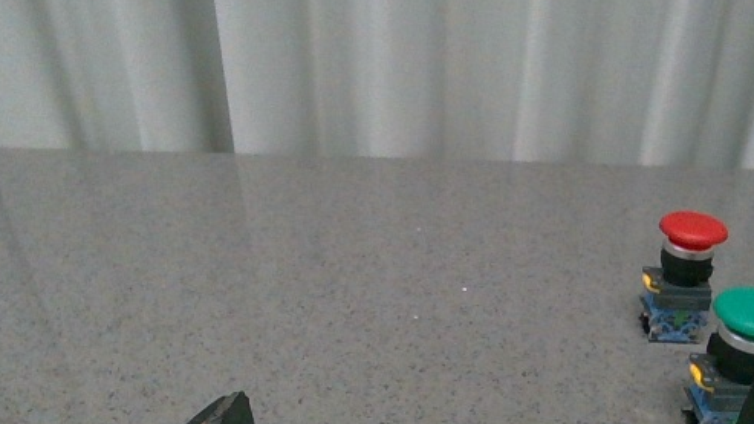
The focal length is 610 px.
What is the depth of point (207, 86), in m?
0.687
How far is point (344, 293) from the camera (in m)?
0.430
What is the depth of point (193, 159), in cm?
69.0
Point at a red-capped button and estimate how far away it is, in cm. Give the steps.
Pixel: (696, 231)
Edges: (661, 231), (727, 231)
Span in the image = 727 - 661 = 66 px
Real span ≈ 3.7 cm
Distance from the camera = focal length * real span / span in the image = 610 * 3.7 / 66 = 34.2 cm
